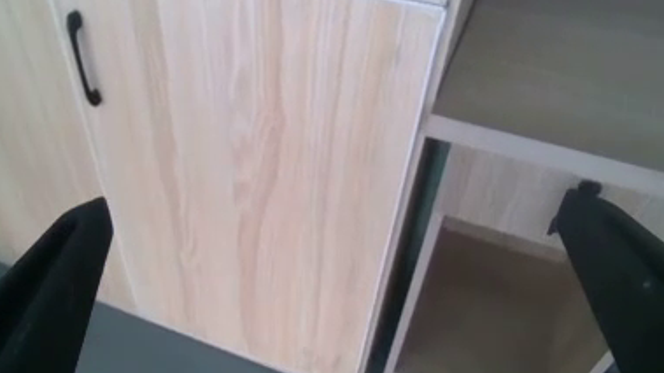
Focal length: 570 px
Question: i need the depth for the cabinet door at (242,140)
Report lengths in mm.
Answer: Estimated at 698 mm.

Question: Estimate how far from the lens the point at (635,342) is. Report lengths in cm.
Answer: Estimated at 10.5 cm.

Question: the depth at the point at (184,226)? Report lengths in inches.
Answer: Roughly 33.3 in.

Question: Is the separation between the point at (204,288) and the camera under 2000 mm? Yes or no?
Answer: Yes

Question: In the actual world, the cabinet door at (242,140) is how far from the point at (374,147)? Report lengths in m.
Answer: It's about 0.163 m.

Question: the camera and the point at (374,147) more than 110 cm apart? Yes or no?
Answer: No

